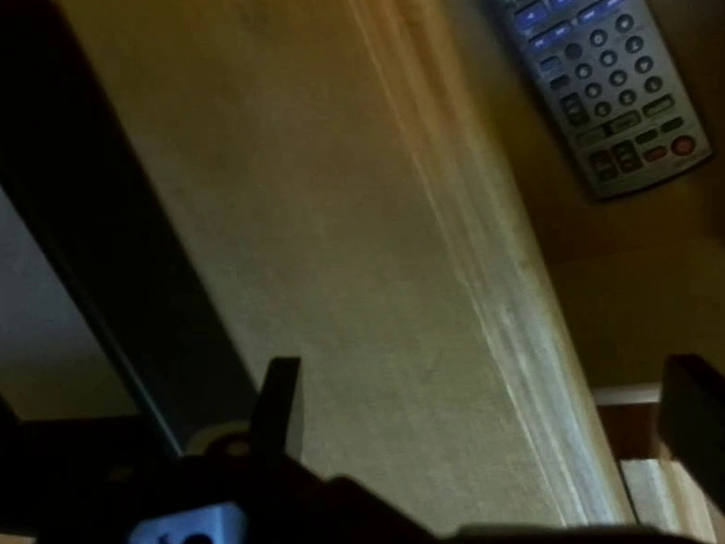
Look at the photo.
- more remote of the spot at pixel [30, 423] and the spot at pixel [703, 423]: the spot at pixel [30, 423]
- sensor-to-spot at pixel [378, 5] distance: 156 millimetres
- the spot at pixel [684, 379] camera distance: 148 millimetres
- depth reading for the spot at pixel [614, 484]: 217 millimetres
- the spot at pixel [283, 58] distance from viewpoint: 167 millimetres
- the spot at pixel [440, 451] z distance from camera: 218 millimetres
